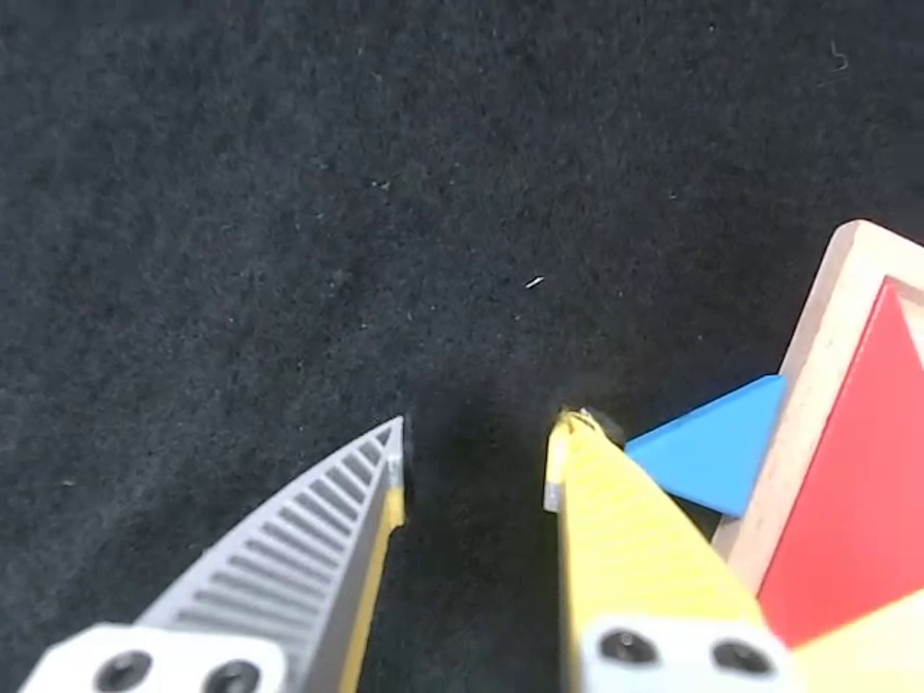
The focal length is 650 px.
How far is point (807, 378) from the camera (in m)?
0.149
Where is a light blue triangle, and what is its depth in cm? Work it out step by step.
Pixel: (708, 441)
Edge pixels: (701, 406), (747, 504)
Size in pixels = √((747 - 701)² + (504 - 406)²) = 108 px
Actual size ≈ 2.4 cm
Distance from the camera = focal length · actual size / size in pixels = 650 · 2.4 / 108 = 14.4 cm
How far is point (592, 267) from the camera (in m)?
0.150
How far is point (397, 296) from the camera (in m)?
0.146
